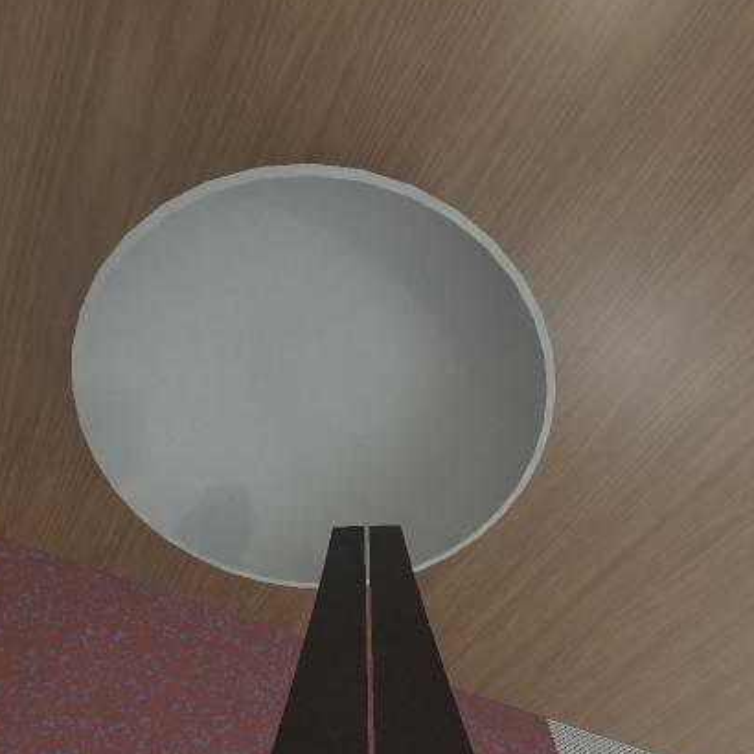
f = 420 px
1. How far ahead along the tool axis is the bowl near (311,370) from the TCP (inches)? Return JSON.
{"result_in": 4.0}
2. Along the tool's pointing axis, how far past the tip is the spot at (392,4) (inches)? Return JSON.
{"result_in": 4.2}
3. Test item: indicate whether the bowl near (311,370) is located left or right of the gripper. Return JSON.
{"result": "left"}
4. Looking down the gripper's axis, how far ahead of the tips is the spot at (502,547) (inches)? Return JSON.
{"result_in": 4.1}
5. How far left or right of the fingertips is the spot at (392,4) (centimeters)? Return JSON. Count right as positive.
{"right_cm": 1.1}
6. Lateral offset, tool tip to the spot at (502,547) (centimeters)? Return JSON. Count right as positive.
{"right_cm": 8.0}
